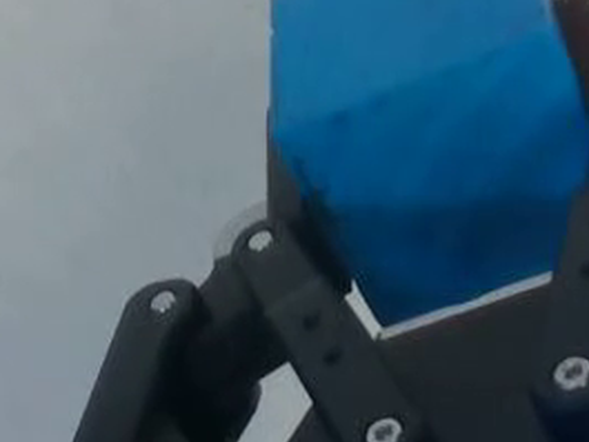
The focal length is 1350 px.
(1) So how far away from us is point (290, 383) in this picture?
Solution: ~50.5 centimeters
(2) What's the as-the-crow-flies distance from point (158, 129) to point (87, 161)?
Solution: ~2.8 centimeters
(3) Range to point (21, 243)?
Solution: ~46.7 centimeters
(4) What distance is point (190, 192) from the camera at?
Solution: ~44.9 centimeters
